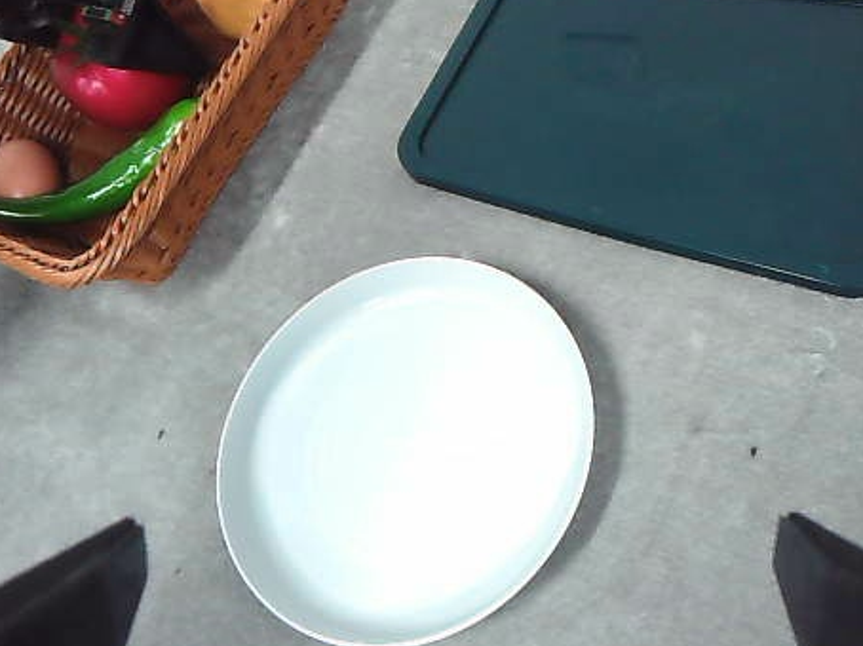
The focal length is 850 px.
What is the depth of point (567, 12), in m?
0.493
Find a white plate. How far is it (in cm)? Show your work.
Location: (403, 455)
Edges: (259, 599), (551, 307)
Apparent size = √((551 - 259)² + (599 - 307)²) = 413 px
Actual size ≈ 18.7 cm
Depth = focal length · actual size / apparent size = 850 · 18.7 / 413 = 38.5 cm
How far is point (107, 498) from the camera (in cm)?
46.0
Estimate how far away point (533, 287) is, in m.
0.427
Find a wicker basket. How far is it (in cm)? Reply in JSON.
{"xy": [137, 244], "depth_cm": 46.4}
